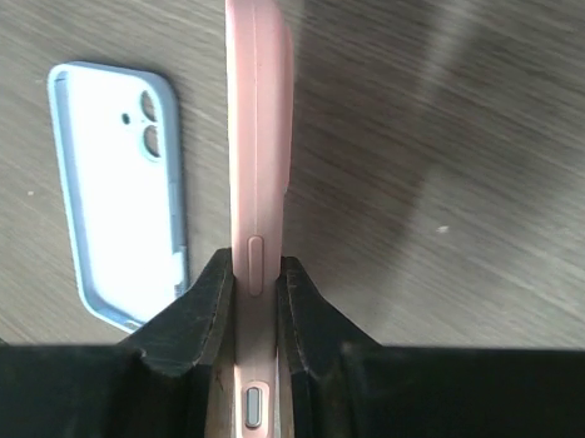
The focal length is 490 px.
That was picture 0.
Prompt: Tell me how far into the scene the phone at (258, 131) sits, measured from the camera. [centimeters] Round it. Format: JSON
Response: {"answer_cm": 10}

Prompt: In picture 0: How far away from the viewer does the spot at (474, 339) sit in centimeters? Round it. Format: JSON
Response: {"answer_cm": 20}

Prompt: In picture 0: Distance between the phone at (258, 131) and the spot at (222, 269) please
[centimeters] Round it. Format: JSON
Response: {"answer_cm": 4}

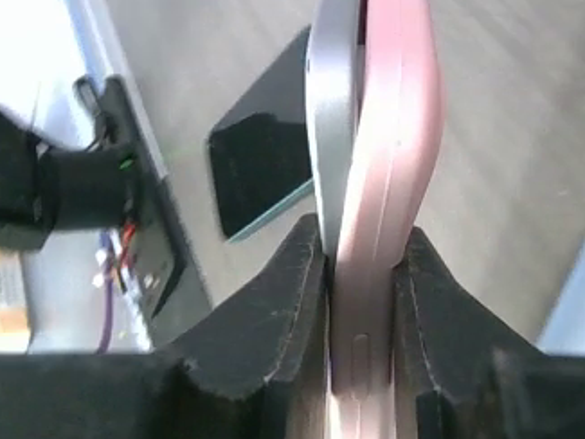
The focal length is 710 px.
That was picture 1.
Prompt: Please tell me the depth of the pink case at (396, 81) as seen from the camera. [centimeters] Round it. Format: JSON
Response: {"answer_cm": 10}

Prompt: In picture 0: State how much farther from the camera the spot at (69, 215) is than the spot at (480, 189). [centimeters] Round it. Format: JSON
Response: {"answer_cm": 10}

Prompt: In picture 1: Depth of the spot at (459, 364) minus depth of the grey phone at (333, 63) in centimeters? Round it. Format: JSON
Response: {"answer_cm": -3}

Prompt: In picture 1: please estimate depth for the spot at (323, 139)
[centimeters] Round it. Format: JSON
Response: {"answer_cm": 11}

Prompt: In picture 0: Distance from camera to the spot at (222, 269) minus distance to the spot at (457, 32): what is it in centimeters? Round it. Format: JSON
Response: {"answer_cm": -3}

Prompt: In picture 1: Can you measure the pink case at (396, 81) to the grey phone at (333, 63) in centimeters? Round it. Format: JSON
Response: {"answer_cm": 1}

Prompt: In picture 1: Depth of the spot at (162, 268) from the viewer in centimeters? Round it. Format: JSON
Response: {"answer_cm": 51}

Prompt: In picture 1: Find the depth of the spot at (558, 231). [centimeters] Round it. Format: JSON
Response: {"answer_cm": 23}

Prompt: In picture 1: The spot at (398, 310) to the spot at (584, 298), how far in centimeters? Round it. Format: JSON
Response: {"answer_cm": 14}

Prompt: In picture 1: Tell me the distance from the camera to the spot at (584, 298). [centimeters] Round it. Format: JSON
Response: {"answer_cm": 22}

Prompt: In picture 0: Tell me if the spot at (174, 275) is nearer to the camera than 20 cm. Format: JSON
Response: {"answer": false}

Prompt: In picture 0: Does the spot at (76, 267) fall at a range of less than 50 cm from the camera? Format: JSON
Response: {"answer": true}

